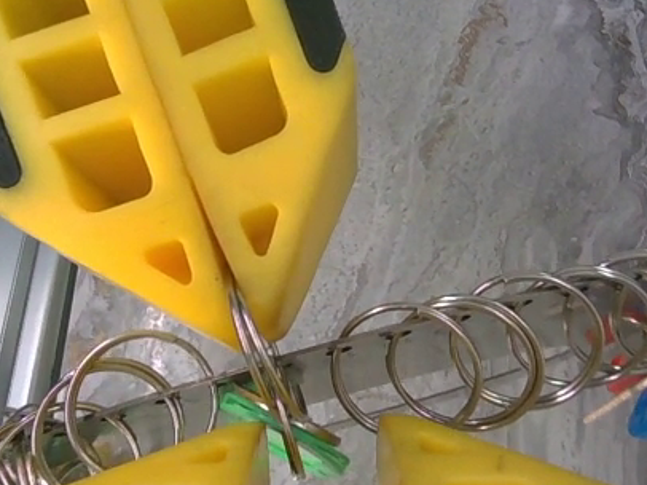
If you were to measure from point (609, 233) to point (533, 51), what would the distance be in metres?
0.11

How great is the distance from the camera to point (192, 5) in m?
0.08

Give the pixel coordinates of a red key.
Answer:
(619,382)

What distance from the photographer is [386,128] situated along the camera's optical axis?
310 millimetres

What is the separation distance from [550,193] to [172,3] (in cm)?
24.1

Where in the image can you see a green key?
(284, 429)

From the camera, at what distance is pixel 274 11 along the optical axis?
0.08 m

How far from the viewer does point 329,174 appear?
0.08 m

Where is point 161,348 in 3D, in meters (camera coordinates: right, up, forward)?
(-0.069, -0.045, 0.268)

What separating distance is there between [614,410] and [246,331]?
0.678 feet

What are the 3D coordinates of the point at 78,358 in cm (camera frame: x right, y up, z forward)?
(-10.5, -5.0, 26.9)

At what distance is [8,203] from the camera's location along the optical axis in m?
0.08

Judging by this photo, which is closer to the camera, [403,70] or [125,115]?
[125,115]

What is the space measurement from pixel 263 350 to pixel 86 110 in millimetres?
38

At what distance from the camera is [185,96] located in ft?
0.26

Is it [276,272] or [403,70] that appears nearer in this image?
[276,272]

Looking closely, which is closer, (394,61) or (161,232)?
(161,232)

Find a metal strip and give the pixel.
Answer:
[443, 348]

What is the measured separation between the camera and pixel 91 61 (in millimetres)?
80

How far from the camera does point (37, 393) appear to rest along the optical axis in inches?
10.43
